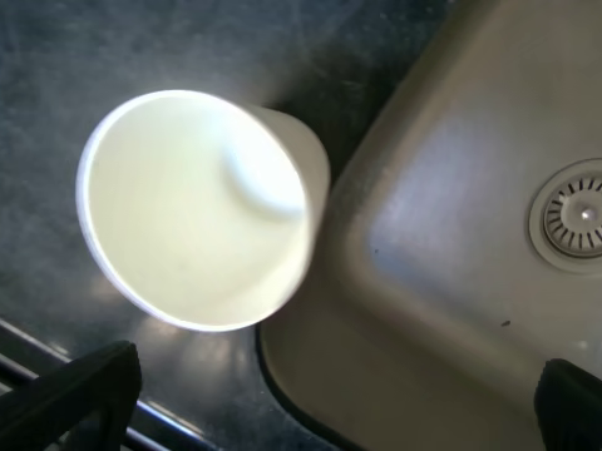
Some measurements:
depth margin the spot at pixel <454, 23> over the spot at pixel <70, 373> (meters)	0.09
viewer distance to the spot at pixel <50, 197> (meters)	0.24
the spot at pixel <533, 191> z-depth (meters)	0.18
